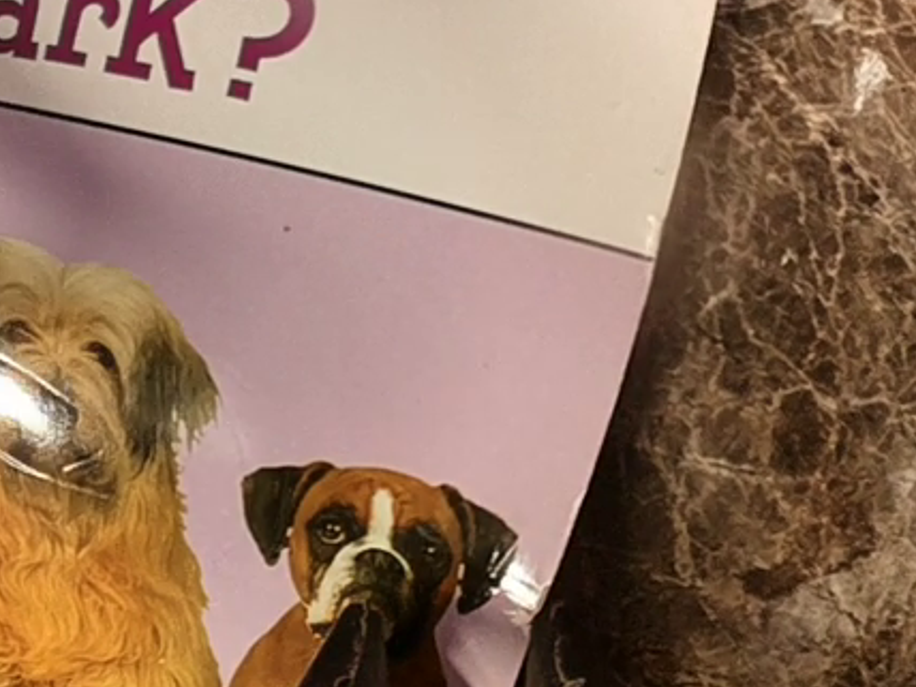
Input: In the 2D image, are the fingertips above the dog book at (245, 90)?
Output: No.
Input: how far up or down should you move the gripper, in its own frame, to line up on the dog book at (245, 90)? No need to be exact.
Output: Move the gripper 3 in up.
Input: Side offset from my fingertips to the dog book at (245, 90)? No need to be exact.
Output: Something like 1 in to the left.
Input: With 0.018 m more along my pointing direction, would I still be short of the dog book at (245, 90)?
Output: yes
